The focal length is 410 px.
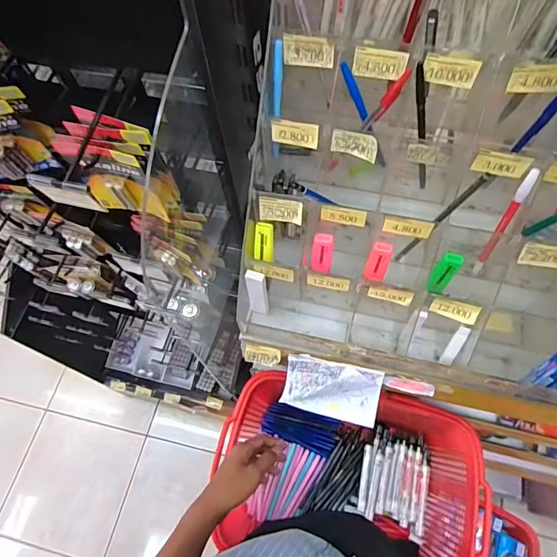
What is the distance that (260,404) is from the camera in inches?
32.81

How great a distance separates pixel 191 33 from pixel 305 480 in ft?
2.53

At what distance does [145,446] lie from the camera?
60.65 inches

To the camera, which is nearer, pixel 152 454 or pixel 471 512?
pixel 471 512

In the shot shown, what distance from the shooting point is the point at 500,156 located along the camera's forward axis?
414 mm

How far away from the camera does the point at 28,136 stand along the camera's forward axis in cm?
44.6

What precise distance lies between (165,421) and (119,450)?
24.0 centimetres

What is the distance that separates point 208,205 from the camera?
703mm

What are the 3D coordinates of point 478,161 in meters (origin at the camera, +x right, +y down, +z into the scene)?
(0.203, -0.118, 0.421)

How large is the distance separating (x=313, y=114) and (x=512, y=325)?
379mm

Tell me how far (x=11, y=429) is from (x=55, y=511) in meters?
0.37

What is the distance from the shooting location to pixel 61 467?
1596 millimetres

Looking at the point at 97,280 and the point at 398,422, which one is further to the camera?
the point at 398,422

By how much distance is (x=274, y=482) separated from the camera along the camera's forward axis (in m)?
0.82

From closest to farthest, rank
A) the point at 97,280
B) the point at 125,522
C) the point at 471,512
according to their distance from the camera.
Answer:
the point at 471,512, the point at 97,280, the point at 125,522

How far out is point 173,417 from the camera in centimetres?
155.5

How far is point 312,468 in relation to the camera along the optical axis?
818 millimetres

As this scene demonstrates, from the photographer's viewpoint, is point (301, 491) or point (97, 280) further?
point (301, 491)

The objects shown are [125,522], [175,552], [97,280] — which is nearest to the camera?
[175,552]

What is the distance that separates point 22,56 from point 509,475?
1622mm

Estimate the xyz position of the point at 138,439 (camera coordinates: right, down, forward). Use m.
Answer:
(-0.549, 0.633, 1.626)

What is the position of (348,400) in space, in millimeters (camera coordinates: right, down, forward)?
(98, 170, 576)

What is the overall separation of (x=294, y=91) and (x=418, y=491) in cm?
72.3
